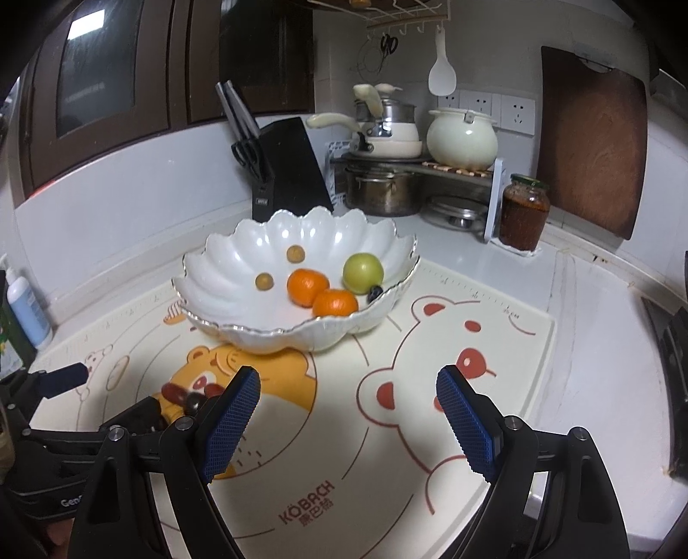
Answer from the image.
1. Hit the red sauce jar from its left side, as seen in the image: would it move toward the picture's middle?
no
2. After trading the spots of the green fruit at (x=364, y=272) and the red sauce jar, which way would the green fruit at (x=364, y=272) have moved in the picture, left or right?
right
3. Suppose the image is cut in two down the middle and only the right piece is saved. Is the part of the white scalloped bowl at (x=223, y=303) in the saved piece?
no
